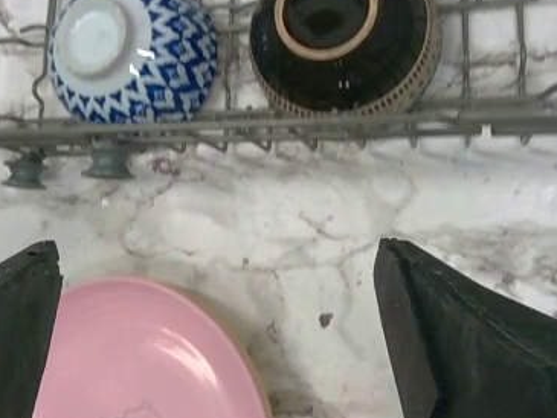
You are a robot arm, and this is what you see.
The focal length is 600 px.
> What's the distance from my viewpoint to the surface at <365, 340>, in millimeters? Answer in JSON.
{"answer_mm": 357}
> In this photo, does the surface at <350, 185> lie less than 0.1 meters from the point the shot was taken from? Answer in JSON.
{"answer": false}
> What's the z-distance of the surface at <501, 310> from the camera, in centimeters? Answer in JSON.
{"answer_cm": 10.0}
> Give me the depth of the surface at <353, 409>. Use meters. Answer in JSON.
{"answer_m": 0.357}
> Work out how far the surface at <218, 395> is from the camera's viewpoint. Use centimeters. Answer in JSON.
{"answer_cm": 36.3}
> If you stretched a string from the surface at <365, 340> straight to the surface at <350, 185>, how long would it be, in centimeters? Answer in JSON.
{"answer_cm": 9.2}
